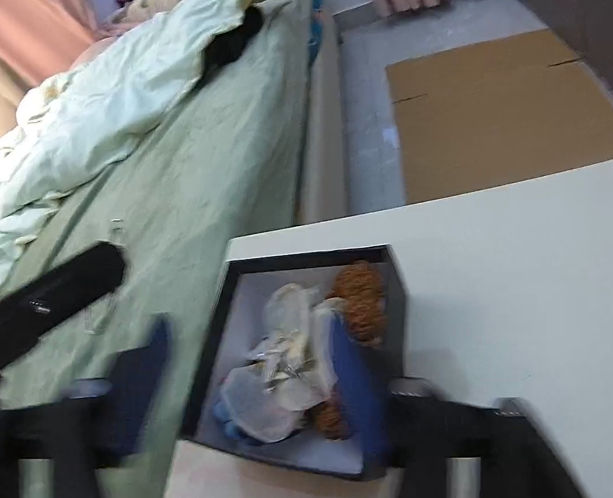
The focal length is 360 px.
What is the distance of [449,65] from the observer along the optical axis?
103.1 centimetres

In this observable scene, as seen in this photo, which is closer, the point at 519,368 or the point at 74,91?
the point at 519,368

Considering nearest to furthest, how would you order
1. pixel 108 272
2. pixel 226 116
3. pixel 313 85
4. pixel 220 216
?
pixel 108 272, pixel 220 216, pixel 226 116, pixel 313 85

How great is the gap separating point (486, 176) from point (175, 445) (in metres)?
0.812

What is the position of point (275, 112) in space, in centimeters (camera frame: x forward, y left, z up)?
(51.5, 4.3, 20.7)

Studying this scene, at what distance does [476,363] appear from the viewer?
0.186 m

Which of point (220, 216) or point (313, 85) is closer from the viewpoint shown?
point (220, 216)

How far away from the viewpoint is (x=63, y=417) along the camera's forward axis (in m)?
0.056

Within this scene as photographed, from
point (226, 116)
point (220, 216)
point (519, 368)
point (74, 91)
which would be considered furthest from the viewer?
point (74, 91)

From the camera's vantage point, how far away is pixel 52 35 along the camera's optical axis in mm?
1378

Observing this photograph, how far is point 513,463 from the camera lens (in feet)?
0.178

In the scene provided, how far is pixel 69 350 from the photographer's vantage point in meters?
0.348

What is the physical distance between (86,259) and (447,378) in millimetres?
193

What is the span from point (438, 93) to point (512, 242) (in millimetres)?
943

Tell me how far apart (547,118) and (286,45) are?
2.297ft

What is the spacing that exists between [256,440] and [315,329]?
0.245ft

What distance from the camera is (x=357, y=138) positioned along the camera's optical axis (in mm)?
1040

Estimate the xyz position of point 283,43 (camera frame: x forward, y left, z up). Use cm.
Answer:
(64.1, 3.3, 41.4)

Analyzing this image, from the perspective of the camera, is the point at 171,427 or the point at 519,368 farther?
the point at 171,427

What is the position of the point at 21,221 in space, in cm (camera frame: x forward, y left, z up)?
(64.8, 66.4, 5.6)

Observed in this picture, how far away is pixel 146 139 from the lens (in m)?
0.598

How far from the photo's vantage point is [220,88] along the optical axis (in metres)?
0.580

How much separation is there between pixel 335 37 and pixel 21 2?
1.749m
